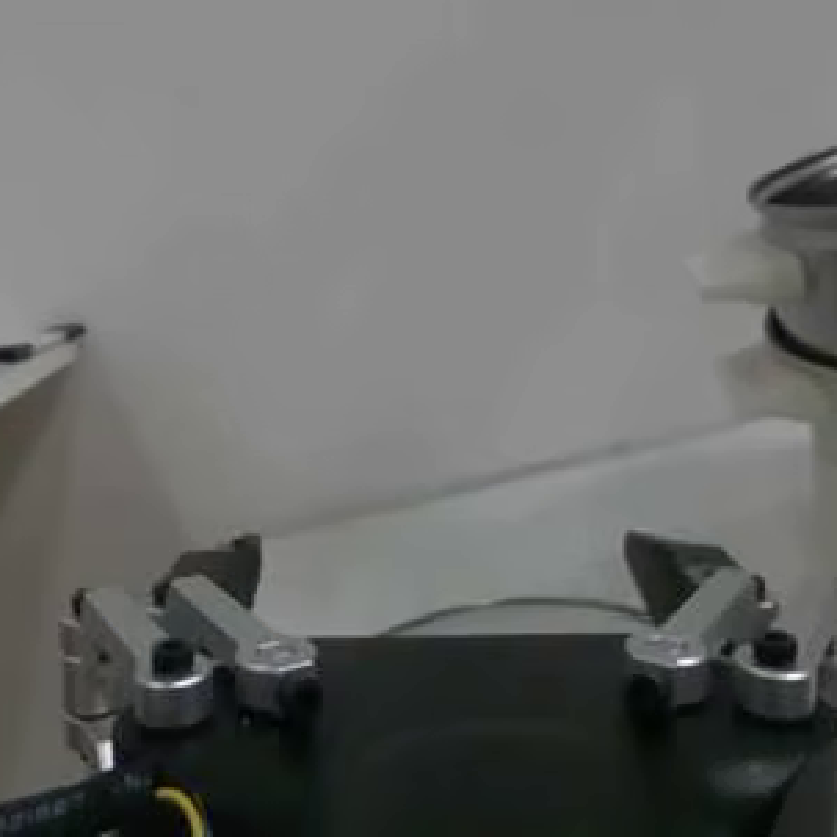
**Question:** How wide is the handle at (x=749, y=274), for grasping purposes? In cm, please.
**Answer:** 5.4

